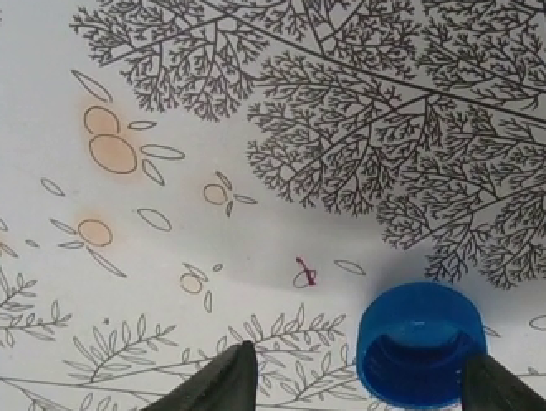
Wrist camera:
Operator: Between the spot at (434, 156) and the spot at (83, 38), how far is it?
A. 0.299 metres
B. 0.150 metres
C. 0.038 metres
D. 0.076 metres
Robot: D
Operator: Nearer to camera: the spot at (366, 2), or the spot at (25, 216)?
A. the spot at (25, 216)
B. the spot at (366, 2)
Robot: B
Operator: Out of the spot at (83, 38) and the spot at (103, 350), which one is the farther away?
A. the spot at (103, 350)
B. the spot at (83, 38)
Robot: A
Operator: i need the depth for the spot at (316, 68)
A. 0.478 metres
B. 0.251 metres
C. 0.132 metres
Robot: C
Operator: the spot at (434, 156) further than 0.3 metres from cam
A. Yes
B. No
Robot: B
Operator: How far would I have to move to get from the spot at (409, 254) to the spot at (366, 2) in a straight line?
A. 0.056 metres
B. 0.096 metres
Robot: A
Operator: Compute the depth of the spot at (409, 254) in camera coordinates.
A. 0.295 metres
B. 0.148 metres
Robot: B
